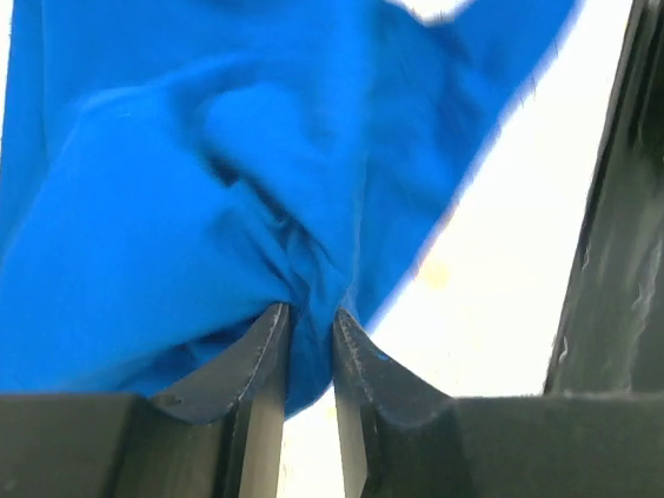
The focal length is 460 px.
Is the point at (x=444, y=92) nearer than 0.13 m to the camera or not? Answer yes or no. No.
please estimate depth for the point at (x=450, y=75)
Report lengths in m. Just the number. 0.312
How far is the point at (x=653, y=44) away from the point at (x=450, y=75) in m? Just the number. 0.205
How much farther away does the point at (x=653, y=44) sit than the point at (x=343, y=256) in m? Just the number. 0.236
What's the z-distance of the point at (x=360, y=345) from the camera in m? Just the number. 0.106
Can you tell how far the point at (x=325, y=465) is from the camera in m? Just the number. 0.289
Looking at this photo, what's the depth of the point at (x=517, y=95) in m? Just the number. 0.297
